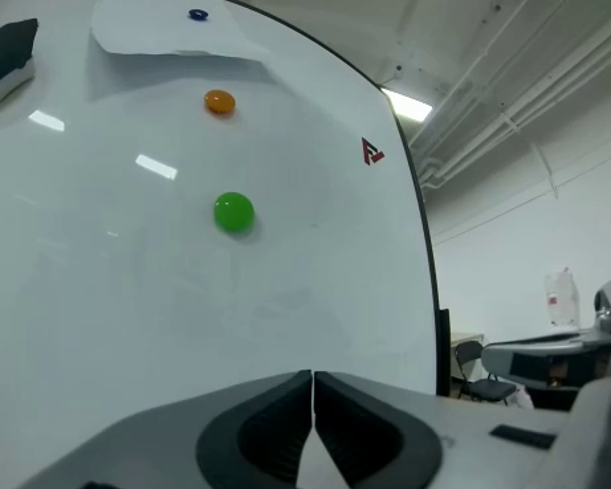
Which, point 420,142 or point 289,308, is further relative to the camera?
point 420,142

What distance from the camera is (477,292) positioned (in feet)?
7.27

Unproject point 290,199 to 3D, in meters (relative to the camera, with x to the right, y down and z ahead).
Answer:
(-0.014, -0.043, 0.191)

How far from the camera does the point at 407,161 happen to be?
1.324 ft

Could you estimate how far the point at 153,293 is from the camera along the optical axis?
0.11 m

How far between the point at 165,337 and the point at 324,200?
188mm

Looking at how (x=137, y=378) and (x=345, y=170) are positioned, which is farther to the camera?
(x=345, y=170)

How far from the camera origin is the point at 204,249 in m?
0.13

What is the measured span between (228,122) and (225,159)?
4.7 centimetres

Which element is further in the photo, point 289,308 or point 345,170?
point 345,170

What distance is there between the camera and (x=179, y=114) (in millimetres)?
149

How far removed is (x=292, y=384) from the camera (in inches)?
3.17

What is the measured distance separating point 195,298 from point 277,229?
0.09m

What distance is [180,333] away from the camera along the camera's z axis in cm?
10.9

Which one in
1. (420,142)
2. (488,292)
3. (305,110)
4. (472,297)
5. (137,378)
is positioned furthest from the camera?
(420,142)

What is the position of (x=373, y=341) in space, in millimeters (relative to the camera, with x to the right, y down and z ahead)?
(76, 107, 199)

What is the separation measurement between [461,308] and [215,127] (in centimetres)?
346.3

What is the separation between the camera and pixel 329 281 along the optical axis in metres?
0.19

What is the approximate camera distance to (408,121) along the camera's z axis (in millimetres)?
2209

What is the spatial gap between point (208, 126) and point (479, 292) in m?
3.30

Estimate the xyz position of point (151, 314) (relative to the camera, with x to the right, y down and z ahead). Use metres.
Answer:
(-0.097, 0.041, 0.103)

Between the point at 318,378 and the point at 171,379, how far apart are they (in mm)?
94

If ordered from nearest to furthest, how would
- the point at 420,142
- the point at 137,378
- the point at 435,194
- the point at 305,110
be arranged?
the point at 137,378, the point at 305,110, the point at 420,142, the point at 435,194
